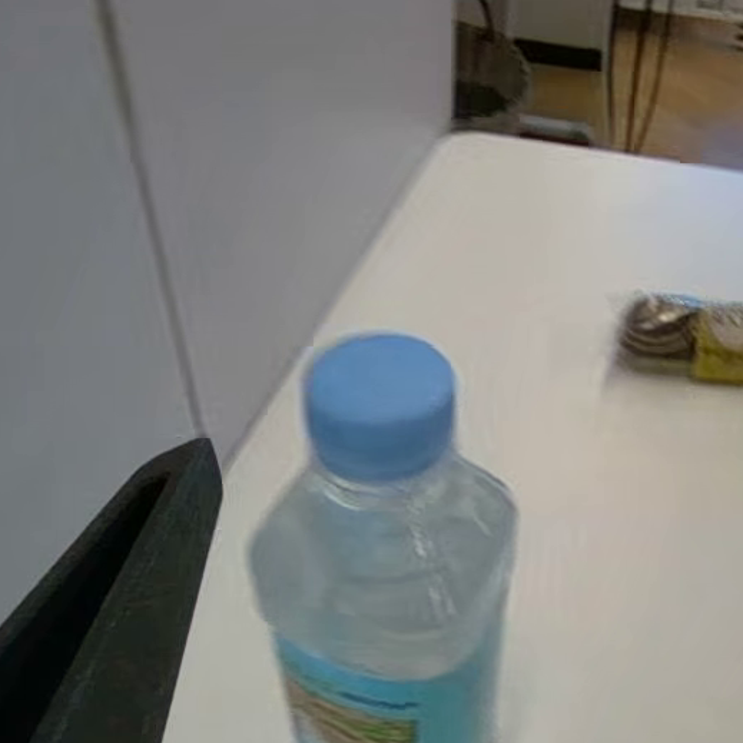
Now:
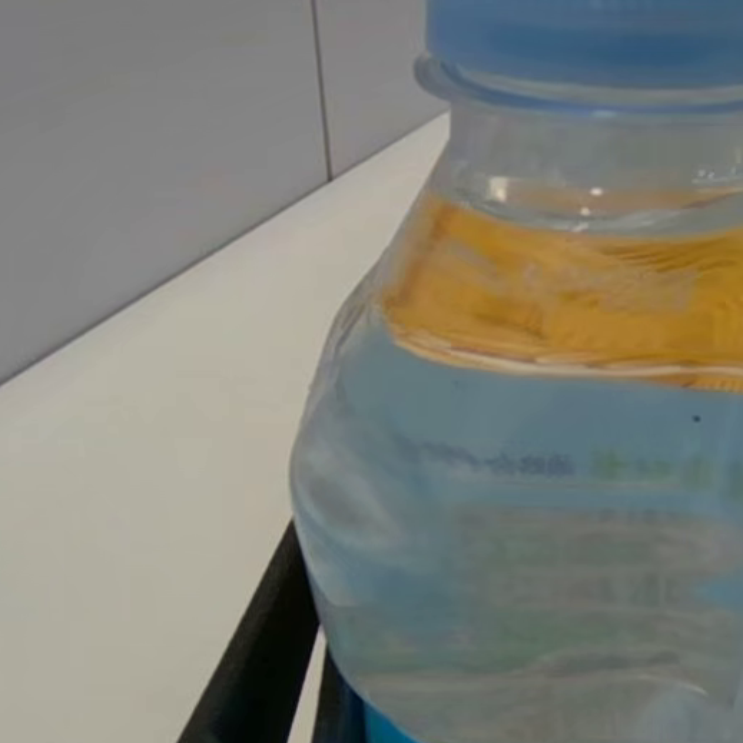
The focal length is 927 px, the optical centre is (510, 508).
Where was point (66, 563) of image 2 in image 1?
out of view
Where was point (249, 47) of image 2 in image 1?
[99, 407]
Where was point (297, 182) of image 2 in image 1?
hidden
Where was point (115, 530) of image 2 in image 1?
out of view
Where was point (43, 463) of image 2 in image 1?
out of view
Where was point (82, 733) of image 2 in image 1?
out of view
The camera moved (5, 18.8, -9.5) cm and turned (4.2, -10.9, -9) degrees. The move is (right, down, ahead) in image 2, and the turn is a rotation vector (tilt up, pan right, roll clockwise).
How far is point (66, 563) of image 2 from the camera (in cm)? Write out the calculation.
In image 1: out of view, so can't triangulate
Estimated depth ≈ 31.3 cm
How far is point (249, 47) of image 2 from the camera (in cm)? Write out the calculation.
In image 1: (99, 407)
Lens distortion: small
Without the rotation = (99, 407) rotated by (-4.2, 10.9, 9) degrees = (311, 434)
Parallax in y = 434 − 47 = 387 px
Pixels from centre = 434 − 508 = -74 px
Depth = (focal length × move down − pixels from centre × move ahead) / parallax = (927 × 18.8 − (-74) × (-9.5)) / 387 = (17427.6 − 703) / 387 = 16724.6 / 387 = 43.2 cm
